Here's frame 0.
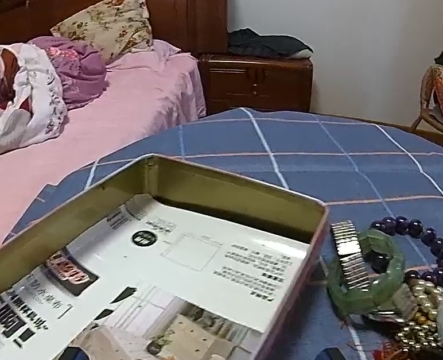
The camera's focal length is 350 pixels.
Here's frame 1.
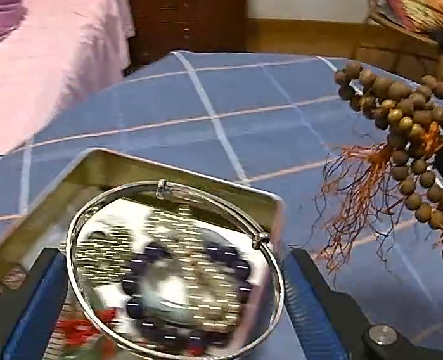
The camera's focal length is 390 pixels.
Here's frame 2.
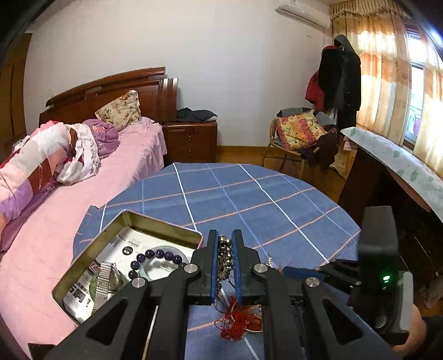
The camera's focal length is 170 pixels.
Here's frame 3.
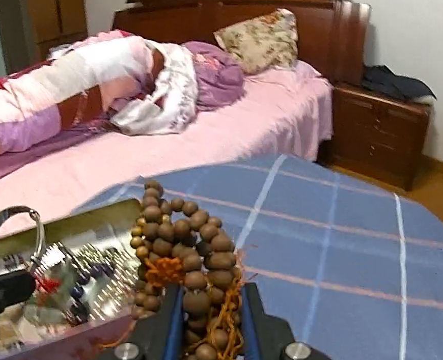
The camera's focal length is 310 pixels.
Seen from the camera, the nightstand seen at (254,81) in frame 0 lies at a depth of 1647 millimetres.
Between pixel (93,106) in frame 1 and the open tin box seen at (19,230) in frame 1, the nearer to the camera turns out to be the open tin box seen at (19,230) in frame 1.
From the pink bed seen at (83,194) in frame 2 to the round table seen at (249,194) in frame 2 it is 692 millimetres.
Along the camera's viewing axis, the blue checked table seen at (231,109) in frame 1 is 400 millimetres out.
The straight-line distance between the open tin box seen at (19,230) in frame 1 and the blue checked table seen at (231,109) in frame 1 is 250 millimetres.
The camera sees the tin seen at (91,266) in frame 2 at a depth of 180 millimetres.
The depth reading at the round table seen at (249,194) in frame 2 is 392 millimetres.
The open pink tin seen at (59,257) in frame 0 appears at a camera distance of 214 millimetres.
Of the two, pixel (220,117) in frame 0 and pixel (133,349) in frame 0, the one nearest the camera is pixel (133,349) in frame 0.
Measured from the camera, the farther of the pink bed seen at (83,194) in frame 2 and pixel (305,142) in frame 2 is pixel (305,142) in frame 2.
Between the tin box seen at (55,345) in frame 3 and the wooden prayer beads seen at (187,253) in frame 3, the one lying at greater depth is the tin box.
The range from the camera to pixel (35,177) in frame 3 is 770 millimetres.
